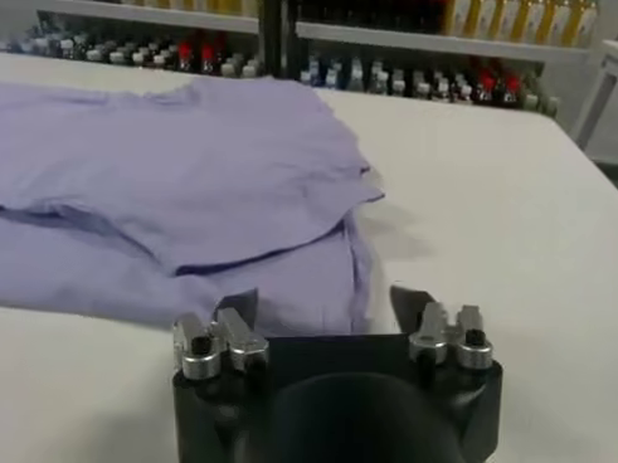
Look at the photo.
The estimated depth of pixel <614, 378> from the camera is 22.0 centimeters.
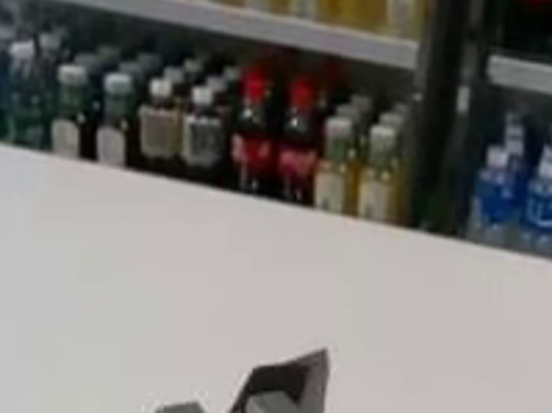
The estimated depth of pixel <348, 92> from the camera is 162.3 centimeters.
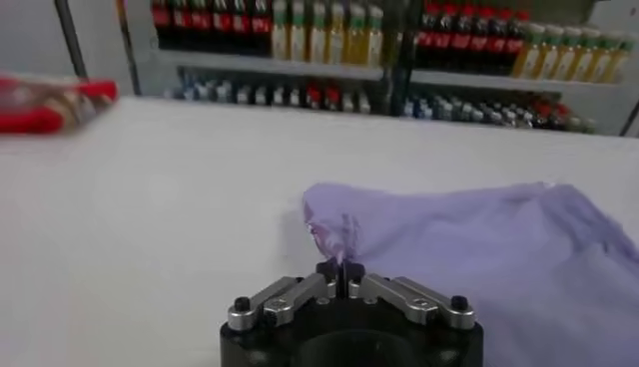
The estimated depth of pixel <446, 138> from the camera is 51.8 centimeters.
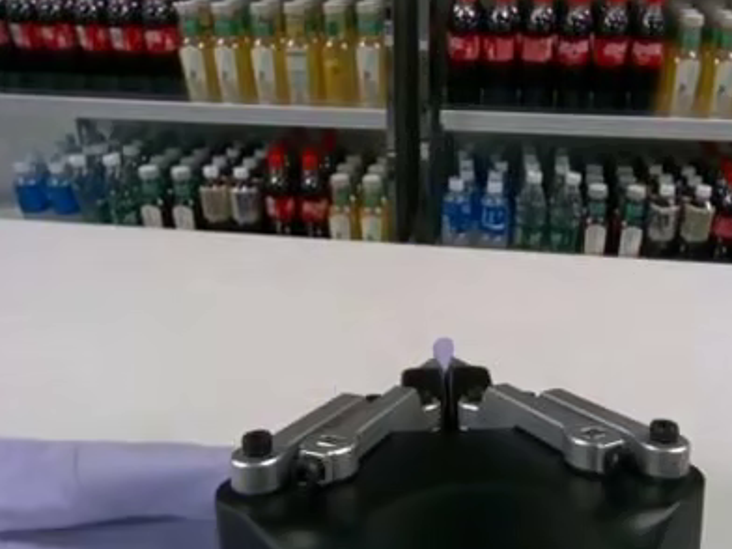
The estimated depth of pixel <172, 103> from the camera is 134.7 centimeters.
